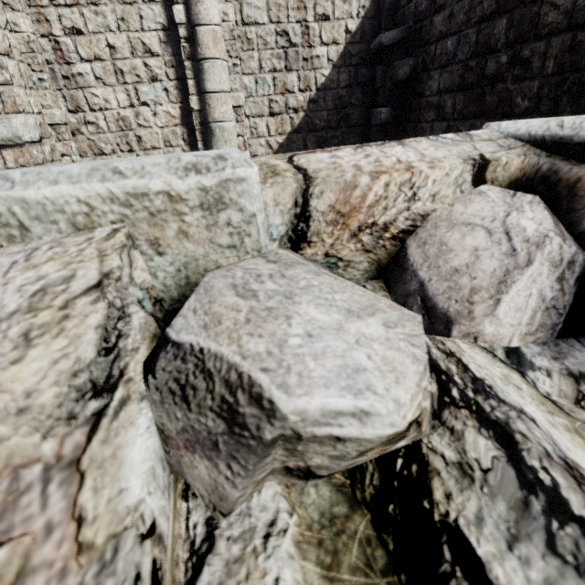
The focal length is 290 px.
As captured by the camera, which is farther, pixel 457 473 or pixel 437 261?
pixel 437 261

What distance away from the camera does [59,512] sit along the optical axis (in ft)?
0.75

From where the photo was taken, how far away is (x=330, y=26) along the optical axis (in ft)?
24.2

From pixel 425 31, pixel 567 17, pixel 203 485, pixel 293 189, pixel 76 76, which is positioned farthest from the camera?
pixel 76 76

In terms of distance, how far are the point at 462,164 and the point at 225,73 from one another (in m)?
8.24

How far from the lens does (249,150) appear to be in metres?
8.26

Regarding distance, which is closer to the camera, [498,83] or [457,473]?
[457,473]

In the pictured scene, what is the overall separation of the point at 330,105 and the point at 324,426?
9.58 m

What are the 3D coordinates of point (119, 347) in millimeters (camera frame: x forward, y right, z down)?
(378, -224, 72)

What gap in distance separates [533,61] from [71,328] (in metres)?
6.51

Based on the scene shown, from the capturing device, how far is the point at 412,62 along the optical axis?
6707 mm

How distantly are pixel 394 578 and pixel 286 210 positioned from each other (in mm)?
568

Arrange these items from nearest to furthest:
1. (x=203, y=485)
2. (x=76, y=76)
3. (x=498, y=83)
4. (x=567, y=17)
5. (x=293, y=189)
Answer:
(x=203, y=485)
(x=293, y=189)
(x=567, y=17)
(x=498, y=83)
(x=76, y=76)

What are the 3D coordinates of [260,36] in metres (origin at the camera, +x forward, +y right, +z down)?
(7.17, -0.80, -6.28)

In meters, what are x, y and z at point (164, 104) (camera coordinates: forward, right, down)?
(7.37, -3.23, -4.73)

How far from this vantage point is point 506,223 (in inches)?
23.7

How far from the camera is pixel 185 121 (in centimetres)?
762

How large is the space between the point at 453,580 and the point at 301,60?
31.5 feet

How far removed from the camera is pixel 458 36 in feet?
18.1

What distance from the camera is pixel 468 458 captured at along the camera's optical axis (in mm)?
402

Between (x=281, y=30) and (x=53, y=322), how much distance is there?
30.9 ft

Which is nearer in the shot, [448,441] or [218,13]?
[448,441]

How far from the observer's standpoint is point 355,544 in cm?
34
